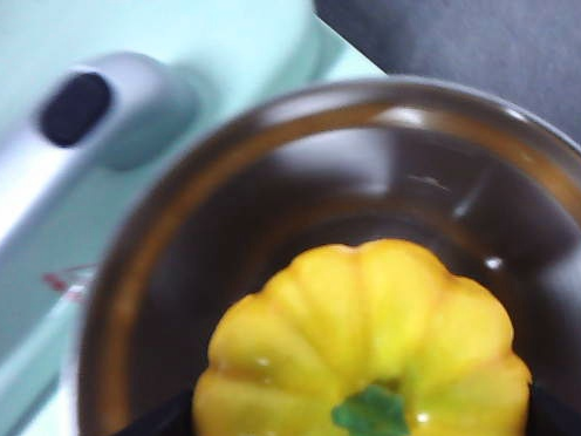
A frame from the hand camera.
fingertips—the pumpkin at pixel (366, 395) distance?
That's about 1.1in.

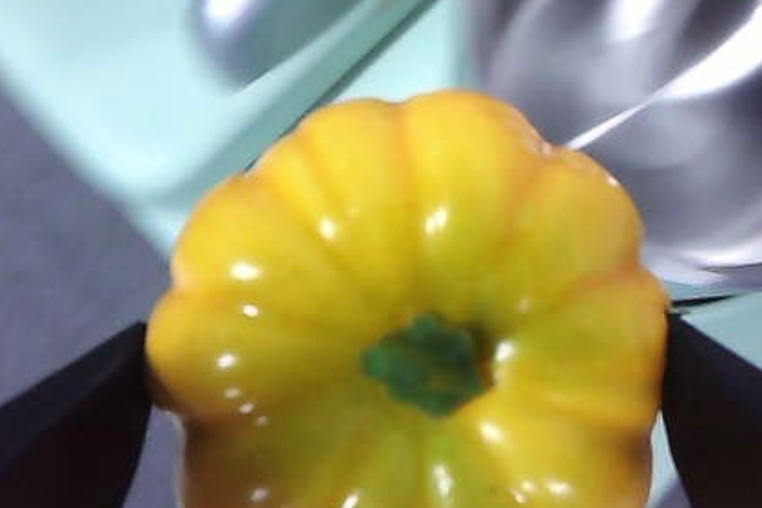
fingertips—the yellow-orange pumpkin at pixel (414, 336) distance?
That's about 1.0in.

